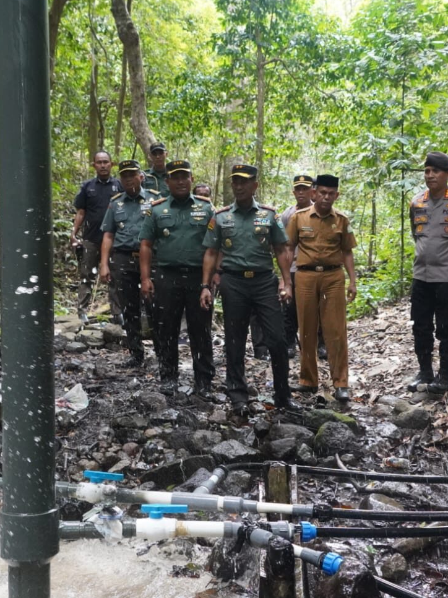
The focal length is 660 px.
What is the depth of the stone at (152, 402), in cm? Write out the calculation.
Endpoints: (133, 401), (167, 401)
Actual size ≈ 29.3 cm
Size in the image = 167 − 133 = 34 px
Depth = focal length × actual size ÷ size in the image = 660 × 29.3 ÷ 34 = 568.8 cm
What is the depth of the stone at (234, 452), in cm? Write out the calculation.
Endpoints: (210, 453), (256, 449)
Actual size ≈ 30.5 cm
Size in the image = √((256 − 210)² + (453 − 449)²) = 46 px
Depth = focal length × actual size ÷ size in the image = 660 × 30.5 ÷ 46 = 437.6 cm
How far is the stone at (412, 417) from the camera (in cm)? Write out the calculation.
Endpoints: (392, 419), (431, 419)
Actual size ≈ 30.8 cm
Size in the image = 431 − 392 = 39 px
Depth = focal length × actual size ÷ size in the image = 660 × 30.8 ÷ 39 = 521.2 cm
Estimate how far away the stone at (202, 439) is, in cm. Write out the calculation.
Endpoints: (186, 441), (221, 441)
Actual size ≈ 24.9 cm
Size in the image = 221 − 186 = 35 px
Depth = focal length × actual size ÷ size in the image = 660 × 24.9 ÷ 35 = 469.5 cm
